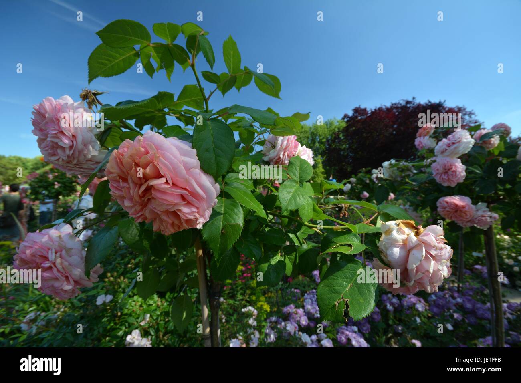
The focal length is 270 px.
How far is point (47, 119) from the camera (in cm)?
32.3
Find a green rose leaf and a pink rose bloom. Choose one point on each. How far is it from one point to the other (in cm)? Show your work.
Green rose leaf: at (345, 292), depth ≈ 27.9 cm
Pink rose bloom: at (162, 183), depth ≈ 23.2 cm
Offset across the image ≈ 20.7 cm
Depth offset = 27.9 - 23.2 = 4.7 cm
Total distance = sqrt(offset across the image^2 + depth offset^2) = sqrt(20.7^2 + 4.7^2) = 21.2 cm
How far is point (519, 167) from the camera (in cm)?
64.8
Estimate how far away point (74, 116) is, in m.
0.32
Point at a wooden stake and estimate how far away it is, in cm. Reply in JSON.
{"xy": [494, 289], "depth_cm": 82.7}
